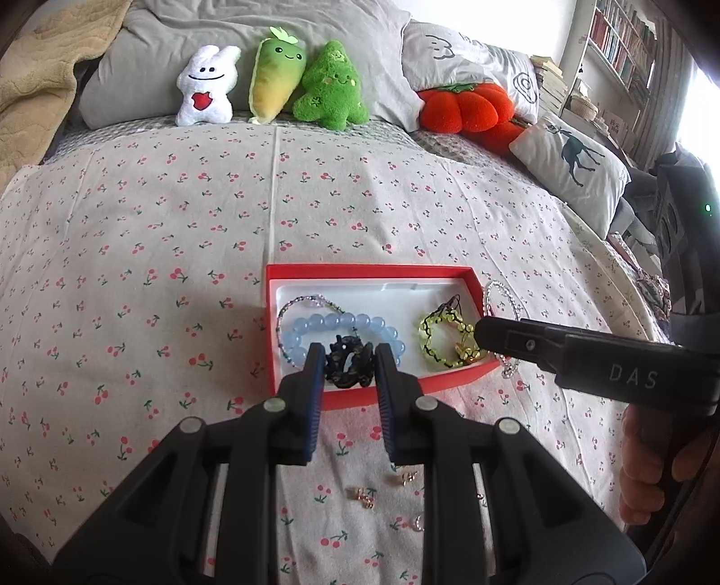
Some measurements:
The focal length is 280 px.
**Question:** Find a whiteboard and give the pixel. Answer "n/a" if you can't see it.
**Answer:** n/a

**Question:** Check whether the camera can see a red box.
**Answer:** Yep

